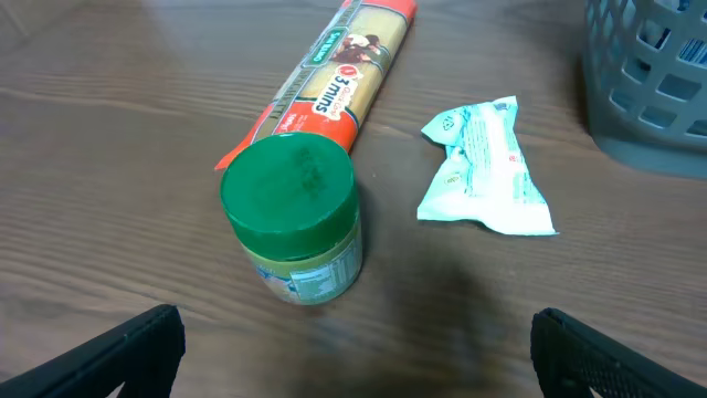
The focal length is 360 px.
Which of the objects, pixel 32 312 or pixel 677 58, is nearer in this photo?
pixel 677 58

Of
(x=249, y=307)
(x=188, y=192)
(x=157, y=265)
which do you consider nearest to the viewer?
(x=249, y=307)

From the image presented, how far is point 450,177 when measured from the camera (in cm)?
23.5

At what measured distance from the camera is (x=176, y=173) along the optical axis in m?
0.296

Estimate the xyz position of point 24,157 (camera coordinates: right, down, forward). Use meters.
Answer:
(-0.298, -0.038, 0.319)

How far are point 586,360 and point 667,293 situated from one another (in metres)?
0.196

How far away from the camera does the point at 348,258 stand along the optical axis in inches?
7.70

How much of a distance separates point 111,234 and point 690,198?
41.7 cm

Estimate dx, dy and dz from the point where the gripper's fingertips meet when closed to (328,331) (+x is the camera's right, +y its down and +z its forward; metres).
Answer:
(-0.015, 0.043, 0.113)

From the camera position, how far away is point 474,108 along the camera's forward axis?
0.253 meters

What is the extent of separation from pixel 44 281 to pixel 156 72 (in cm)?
25.4

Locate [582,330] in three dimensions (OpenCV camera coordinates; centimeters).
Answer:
(4.9, 2.8, 7.7)

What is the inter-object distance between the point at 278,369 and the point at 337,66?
248 mm

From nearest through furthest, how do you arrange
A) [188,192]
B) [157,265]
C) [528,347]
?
1. [528,347]
2. [157,265]
3. [188,192]

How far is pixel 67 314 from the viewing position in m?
0.223

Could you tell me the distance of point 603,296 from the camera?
21.1 centimetres

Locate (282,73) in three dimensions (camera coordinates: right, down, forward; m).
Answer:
(-0.078, -0.134, 0.381)

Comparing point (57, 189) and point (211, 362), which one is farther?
point (57, 189)

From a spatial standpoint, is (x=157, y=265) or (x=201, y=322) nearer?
(x=201, y=322)

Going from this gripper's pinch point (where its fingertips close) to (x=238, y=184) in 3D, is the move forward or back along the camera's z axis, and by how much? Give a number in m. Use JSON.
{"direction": "forward", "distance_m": 0.076}

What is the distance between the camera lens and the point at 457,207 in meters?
0.225

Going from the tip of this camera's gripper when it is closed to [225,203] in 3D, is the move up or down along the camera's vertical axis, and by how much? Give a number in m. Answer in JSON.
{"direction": "up", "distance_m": 0.032}

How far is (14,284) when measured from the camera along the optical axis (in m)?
0.238

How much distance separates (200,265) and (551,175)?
0.865 feet

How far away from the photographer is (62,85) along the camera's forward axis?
391 mm

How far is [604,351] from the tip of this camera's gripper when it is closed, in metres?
0.056

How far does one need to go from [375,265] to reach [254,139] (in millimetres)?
131
